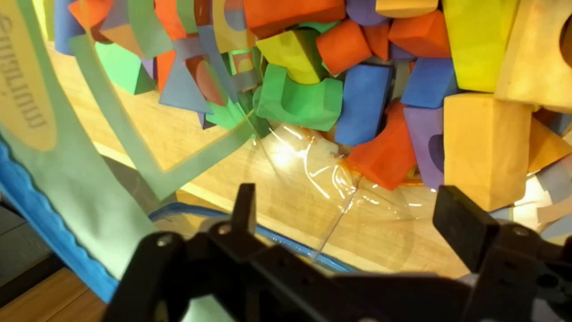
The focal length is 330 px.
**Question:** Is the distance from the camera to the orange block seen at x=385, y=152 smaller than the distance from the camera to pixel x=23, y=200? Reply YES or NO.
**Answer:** NO

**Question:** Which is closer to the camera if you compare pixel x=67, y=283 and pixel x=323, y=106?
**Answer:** Pixel x=323, y=106 is closer.

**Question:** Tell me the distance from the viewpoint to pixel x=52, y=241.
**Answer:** Roughly 17.4 cm from the viewpoint.

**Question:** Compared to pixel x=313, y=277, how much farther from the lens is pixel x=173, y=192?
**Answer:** Depth difference is 13.3 cm.

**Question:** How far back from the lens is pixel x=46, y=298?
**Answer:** Depth: 236.8 cm.

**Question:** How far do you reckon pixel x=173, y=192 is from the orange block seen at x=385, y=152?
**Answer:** My estimate is 17.7 cm.

